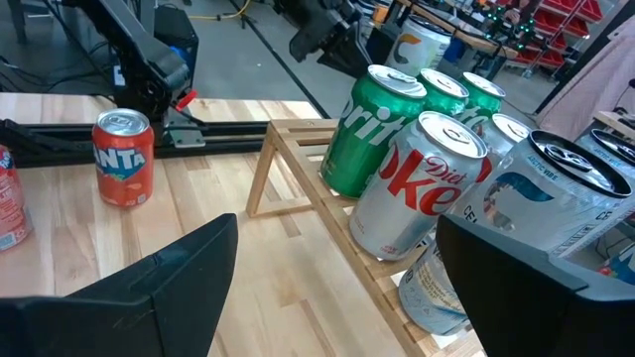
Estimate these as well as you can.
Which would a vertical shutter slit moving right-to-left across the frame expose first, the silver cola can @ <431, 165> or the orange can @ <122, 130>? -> the silver cola can
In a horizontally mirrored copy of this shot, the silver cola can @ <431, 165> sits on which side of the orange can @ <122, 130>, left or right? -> left
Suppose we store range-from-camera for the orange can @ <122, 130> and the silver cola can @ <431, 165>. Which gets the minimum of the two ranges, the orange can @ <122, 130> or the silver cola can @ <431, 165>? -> the silver cola can
